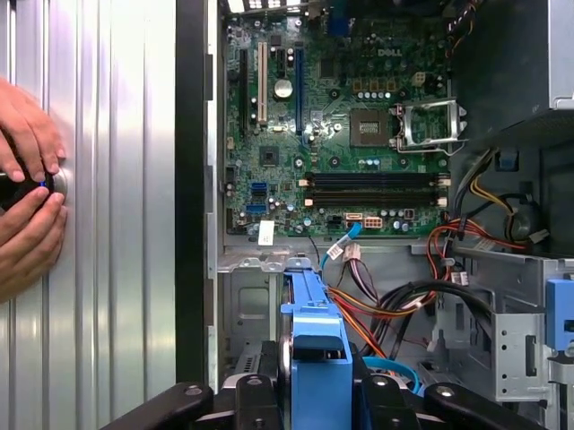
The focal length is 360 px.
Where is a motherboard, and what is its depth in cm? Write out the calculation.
Location: (316, 166)
Edge pixels: (336, 234), (337, 28)
Size in pixels = sqrt((337 - 336)^2 + (234 - 28)^2) = 206 px
Actual size: about 22.6 cm
Depth = focal length * actual size / size in pixels = 360 * 22.6 / 206 = 39.5 cm
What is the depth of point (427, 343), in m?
0.40
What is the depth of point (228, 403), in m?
0.10
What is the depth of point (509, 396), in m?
0.24
